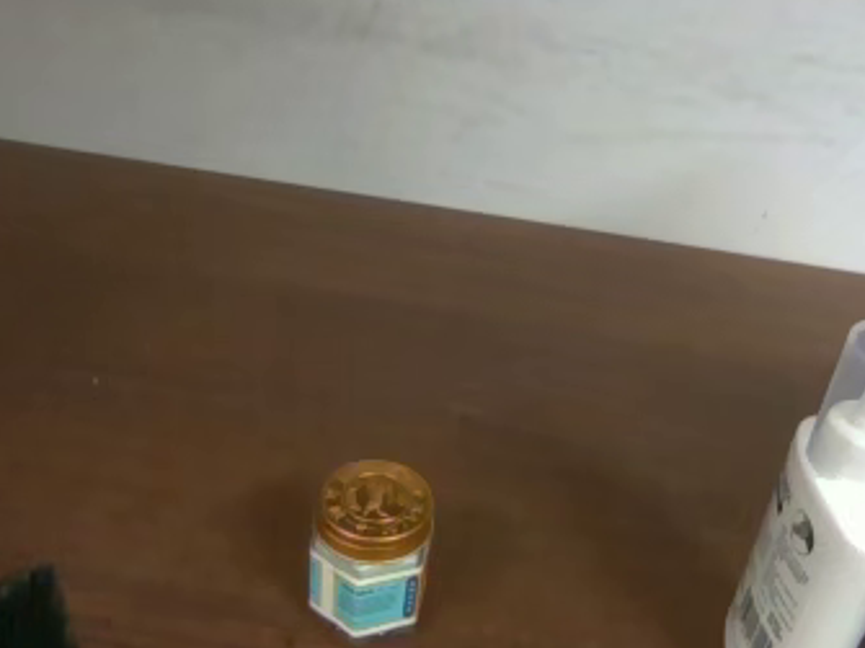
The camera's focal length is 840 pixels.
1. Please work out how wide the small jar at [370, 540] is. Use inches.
1.5 inches
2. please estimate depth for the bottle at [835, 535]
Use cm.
23.1 centimetres
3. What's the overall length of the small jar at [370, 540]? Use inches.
2.4 inches
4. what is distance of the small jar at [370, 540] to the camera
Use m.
0.269 metres
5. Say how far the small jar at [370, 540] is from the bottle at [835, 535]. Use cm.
13.9 centimetres
